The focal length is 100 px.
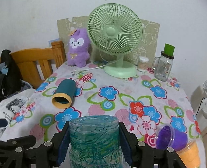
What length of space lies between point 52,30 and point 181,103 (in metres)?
0.825

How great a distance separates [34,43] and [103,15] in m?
0.612

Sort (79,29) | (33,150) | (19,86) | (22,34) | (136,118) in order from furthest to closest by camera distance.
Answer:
(19,86) → (22,34) → (79,29) → (136,118) → (33,150)

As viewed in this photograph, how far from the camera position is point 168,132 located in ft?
0.696

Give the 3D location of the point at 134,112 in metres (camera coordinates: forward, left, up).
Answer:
(0.310, -0.101, -0.089)

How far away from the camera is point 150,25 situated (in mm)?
458

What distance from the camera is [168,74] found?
438 millimetres

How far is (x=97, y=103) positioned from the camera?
0.342 m

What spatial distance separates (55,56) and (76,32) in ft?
0.728

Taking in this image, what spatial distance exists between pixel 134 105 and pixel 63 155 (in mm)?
306

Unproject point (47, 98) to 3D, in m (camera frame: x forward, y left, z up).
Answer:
(0.358, 0.218, -0.052)

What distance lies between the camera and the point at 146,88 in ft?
1.376

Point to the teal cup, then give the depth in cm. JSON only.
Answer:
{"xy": [95, 150], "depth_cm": 7.4}

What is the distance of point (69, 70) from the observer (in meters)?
0.537

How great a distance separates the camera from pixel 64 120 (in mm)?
281

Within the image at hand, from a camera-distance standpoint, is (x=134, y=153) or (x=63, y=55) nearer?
(x=134, y=153)

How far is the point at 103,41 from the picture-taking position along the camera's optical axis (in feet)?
1.220

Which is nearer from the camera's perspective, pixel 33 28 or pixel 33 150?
pixel 33 150
